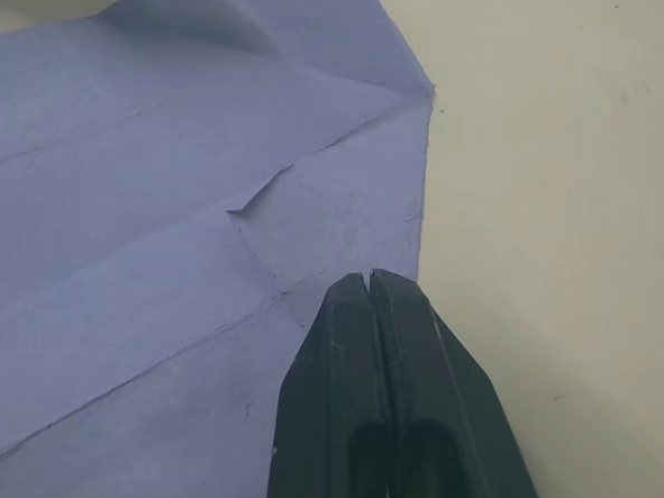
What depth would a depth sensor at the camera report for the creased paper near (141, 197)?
It's roughly 11 cm from the lens.
